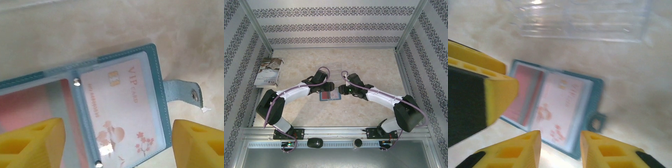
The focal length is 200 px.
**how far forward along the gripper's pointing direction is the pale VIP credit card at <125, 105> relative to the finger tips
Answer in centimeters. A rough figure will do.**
~6 cm

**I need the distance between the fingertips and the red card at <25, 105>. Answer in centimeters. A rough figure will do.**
~8 cm

